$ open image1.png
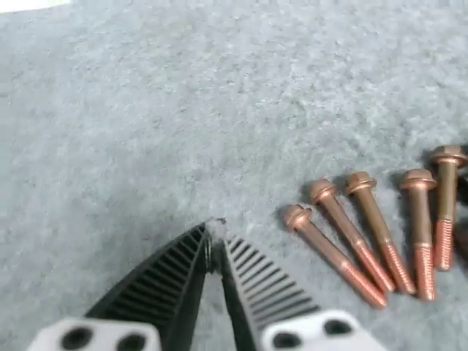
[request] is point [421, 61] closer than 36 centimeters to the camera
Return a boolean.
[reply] true
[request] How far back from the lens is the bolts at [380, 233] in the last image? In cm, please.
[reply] 18.9
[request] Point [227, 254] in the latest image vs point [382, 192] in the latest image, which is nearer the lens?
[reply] point [227, 254] in the latest image
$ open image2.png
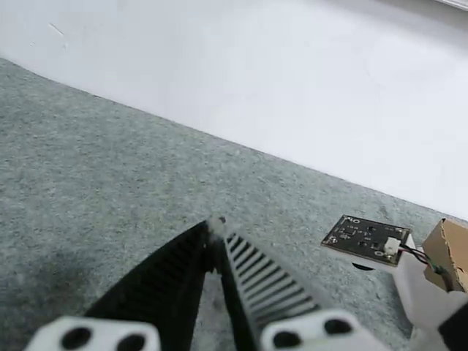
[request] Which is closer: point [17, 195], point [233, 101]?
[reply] point [17, 195]
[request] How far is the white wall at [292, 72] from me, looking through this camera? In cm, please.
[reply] 43.9
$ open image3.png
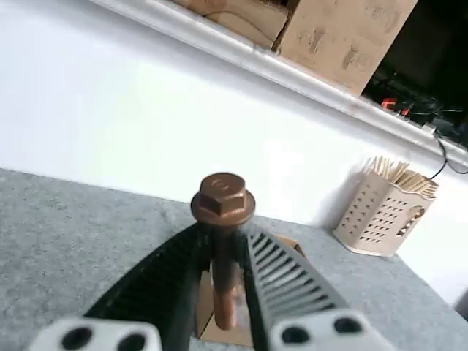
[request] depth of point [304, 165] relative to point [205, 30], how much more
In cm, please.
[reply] 19.2
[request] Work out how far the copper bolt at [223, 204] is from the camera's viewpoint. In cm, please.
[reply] 10.1
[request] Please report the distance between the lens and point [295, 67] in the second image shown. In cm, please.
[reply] 43.6
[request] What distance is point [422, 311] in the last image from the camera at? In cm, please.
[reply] 57.4
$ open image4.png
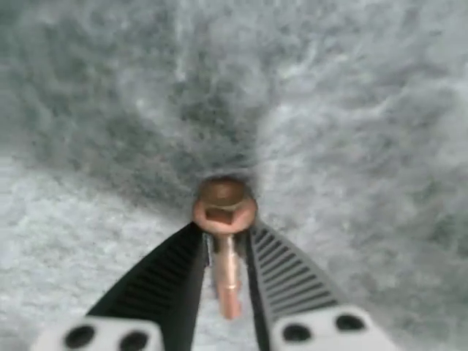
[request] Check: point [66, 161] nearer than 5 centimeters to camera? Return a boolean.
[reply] false
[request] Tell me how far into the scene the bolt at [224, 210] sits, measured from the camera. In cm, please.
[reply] 9.5
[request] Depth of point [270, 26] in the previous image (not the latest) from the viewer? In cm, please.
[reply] 49.1
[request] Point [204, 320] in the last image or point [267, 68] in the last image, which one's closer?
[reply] point [267, 68] in the last image
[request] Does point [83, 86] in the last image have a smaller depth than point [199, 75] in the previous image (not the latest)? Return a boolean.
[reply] true
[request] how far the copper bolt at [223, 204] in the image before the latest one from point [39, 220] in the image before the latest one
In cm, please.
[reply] 37.2
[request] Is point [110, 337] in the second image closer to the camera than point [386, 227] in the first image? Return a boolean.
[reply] true
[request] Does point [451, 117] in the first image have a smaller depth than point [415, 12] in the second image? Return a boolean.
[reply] true
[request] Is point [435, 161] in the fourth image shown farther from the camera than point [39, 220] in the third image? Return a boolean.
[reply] false
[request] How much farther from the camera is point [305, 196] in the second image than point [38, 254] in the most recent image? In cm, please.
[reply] 29.6
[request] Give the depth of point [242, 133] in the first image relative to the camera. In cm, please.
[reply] 26.2
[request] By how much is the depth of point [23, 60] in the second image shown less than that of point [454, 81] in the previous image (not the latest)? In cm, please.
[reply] 59.5
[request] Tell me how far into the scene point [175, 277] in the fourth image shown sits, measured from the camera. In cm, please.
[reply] 9.8
